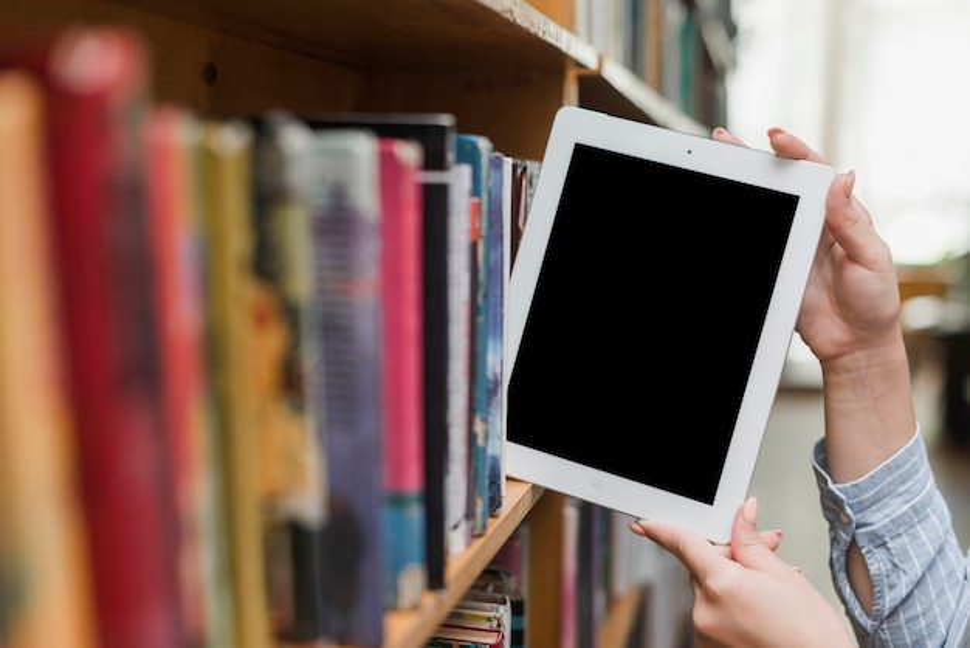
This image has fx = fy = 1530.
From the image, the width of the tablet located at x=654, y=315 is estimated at 0.177 metres.
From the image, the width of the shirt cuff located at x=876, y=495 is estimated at 0.080 metres.
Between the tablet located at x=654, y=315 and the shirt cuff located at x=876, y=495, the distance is 0.226 metres.
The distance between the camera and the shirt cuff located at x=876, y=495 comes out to 1.051 metres.
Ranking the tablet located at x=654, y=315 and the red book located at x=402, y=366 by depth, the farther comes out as the tablet.
